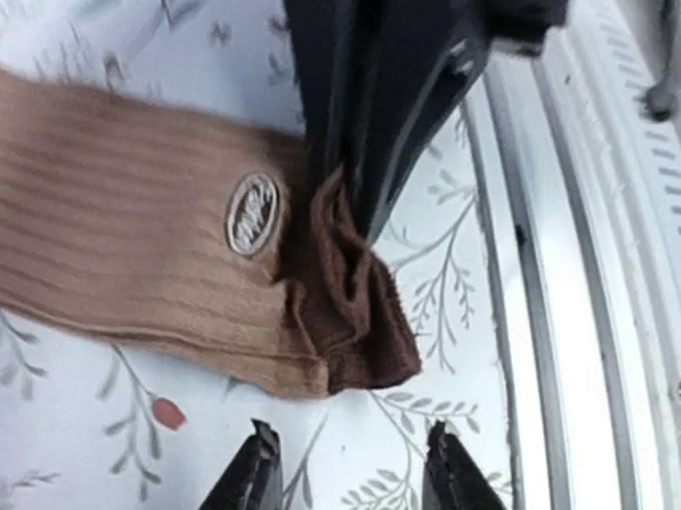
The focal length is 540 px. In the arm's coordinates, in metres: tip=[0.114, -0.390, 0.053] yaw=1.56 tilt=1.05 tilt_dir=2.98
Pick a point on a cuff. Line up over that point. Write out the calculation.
Cuff: at (359, 308)
Where the gripper would land: (307, 467)
Gap right in the image ≈ 0.010 m
Gap up in the image ≈ 0.040 m
Image right, in the arm's axes = (cos(yaw), sin(yaw)) = (cos(1.56), sin(1.56)) = (0.011, 1.000)
Image up, in the arm's axes = (-sin(yaw), cos(yaw)) = (-1.000, 0.011)
Move = gap right × image right + gap up × image up = 0.010 × (0.011, 1.000) + 0.040 × (-1.000, 0.011) = (-0.040, 0.010) m
New position = tip + move = (0.114, -0.390) + (-0.040, 0.010) = (0.074, -0.380) m
Distance to move = √((-0.040)² + 0.010²) = 0.041 m
Lined up before moving (within 0.02 m)? 0.041 ≥ 0.02, so no
